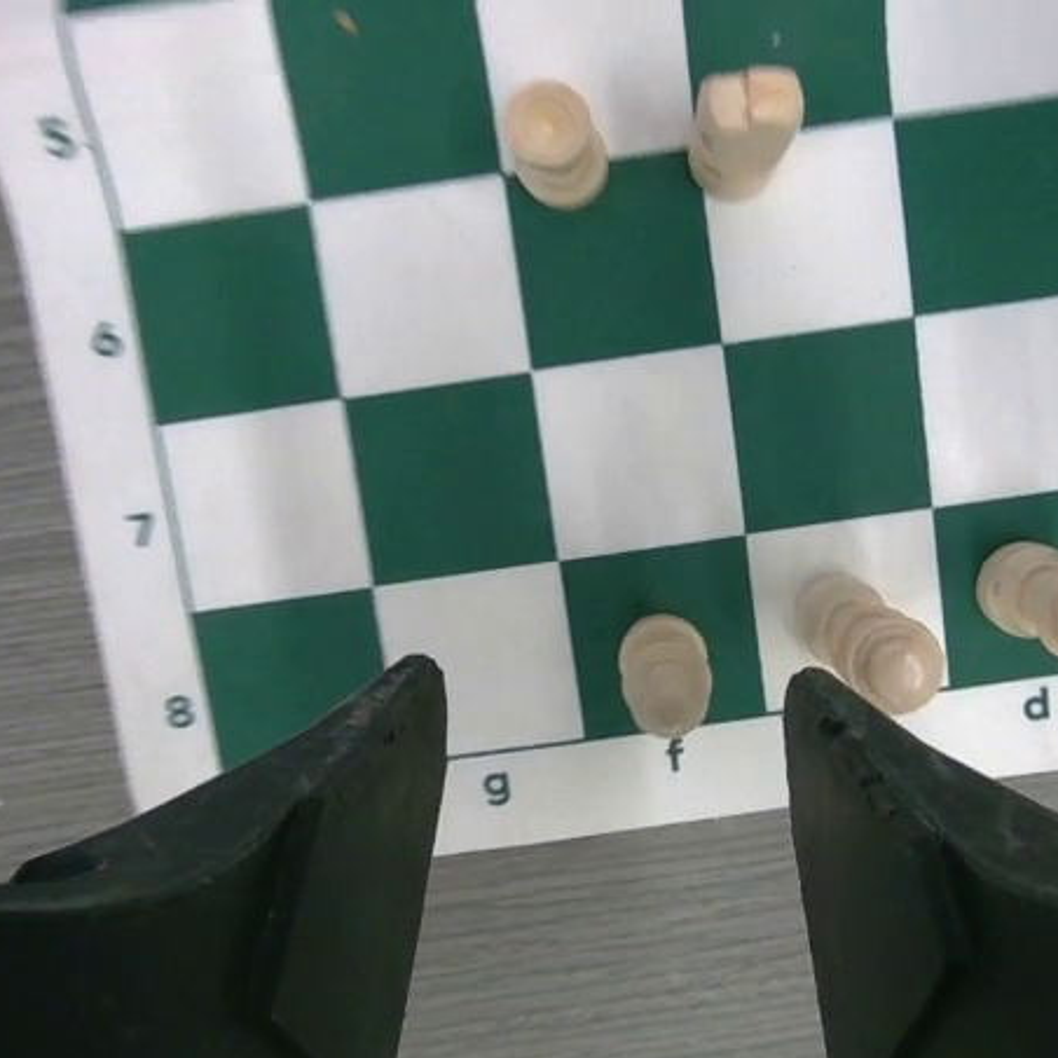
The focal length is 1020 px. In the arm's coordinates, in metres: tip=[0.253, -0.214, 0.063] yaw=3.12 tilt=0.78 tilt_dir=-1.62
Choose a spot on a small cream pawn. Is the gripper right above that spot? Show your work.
Small cream pawn: at (665, 656)
Where the gripper would land: (607, 633)
Offset right in the picture ≈ 0.010 m
Offset up in the picture ≈ -0.001 m
Picture right, in the arm's axes = (cos(yaw), sin(yaw)) = (cos(3.12), sin(3.12)) = (-1.000, 0.022)
Picture up, in the arm's axes = (-sin(yaw), cos(yaw)) = (-0.022, -1.000)
Move = offset right × picture right + offset up × picture up = 0.010 × (-1.000, 0.022) + (-0.001) × (-0.022, -1.000) = (-0.010, 0.001) m
New position = tip + move = (0.253, -0.214) + (-0.010, 0.001) = (0.243, -0.213) m
Length of the move = √((-0.010)² + 0.001²) = 0.010 m
Lined up (within 0.02 m)? 0.010 < 0.02, so yes
